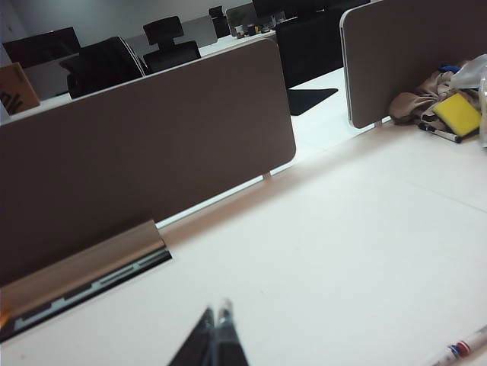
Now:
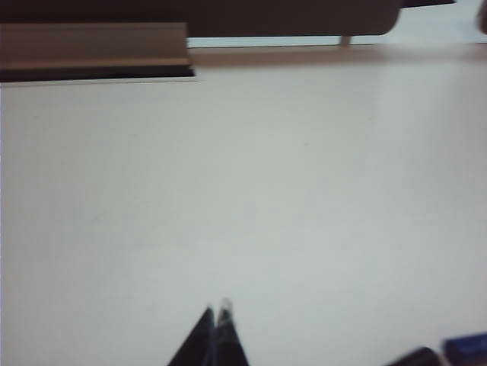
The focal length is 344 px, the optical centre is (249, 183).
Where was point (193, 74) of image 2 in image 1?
[170, 255]
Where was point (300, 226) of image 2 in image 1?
[276, 364]
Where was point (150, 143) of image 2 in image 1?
[165, 335]
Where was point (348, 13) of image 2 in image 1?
[261, 159]
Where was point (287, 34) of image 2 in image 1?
[225, 190]
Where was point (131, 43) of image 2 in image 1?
[120, 248]
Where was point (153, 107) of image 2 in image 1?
[155, 301]
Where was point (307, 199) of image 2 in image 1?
[275, 340]
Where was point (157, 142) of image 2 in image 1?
[169, 332]
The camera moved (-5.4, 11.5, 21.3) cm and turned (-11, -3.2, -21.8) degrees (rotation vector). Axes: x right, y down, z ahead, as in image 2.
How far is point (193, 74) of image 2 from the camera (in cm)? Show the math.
Match in image 1: (170, 255)
Lens distortion: small
With the camera's turn undone = (170, 255) rotated by (11, 3.2, 21.8) degrees = (182, 159)
Shift in y = 159 - 74 = 85 px
Pixels from centre = 159 - 183 = -24 px
Depth = (focal length * move down - pixels from centre * move ahead) / shift = (344 * 11.5 - (-24) * 21.3) / 85 = (3956 - (-511.2)) / 85 = 4467.2 / 85 = 52.6 cm
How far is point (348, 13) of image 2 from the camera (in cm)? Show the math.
Match in image 1: (261, 159)
Lens distortion: small
With the camera's turn undone = (261, 159) rotated by (11, 3.2, 21.8) degrees = (302, 102)
Shift in y = 102 - 13 = 89 px
Pixels from centre = 102 - 183 = -81 px
Depth = (focal length * move down - pixels from centre * move ahead) / shift = (344 * 11.5 - (-81) * 21.3) / 89 = (3956 - (-1725.3)) / 89 = 5681.3 / 89 = 63.8 cm
